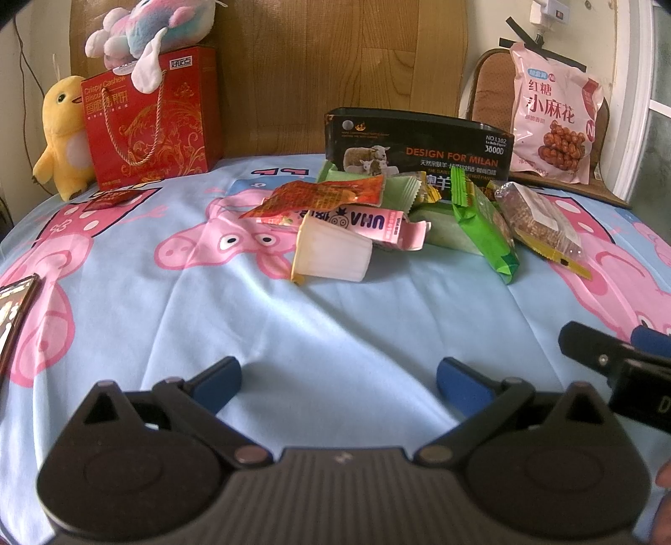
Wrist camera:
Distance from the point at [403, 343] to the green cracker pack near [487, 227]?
3.8 inches

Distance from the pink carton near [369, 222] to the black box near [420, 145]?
5.6 inches

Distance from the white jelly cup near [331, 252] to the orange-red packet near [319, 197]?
1.5 inches

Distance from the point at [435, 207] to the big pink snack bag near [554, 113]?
14.2 inches

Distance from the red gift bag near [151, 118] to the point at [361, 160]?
12.2 inches

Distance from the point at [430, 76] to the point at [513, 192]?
12.5 inches

